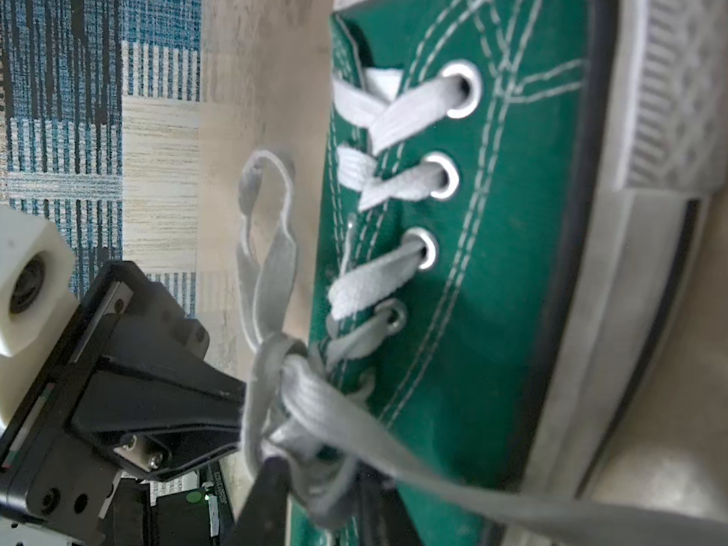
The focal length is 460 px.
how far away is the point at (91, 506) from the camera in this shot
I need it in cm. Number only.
18.8
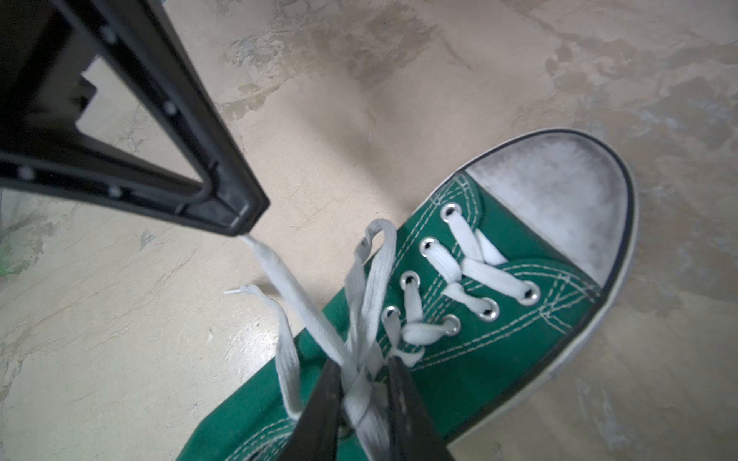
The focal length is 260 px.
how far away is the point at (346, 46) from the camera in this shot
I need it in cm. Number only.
24.3
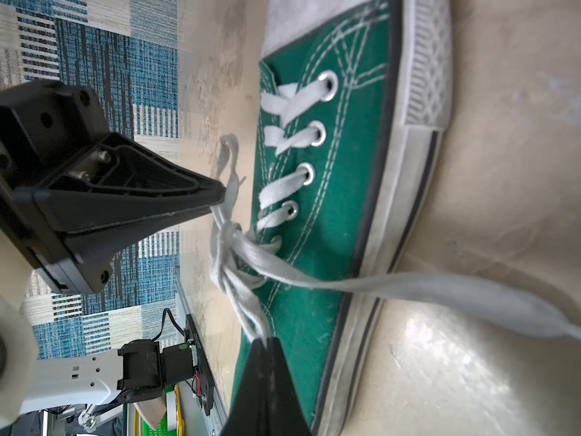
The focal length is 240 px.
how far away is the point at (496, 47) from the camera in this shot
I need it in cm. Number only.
8.2
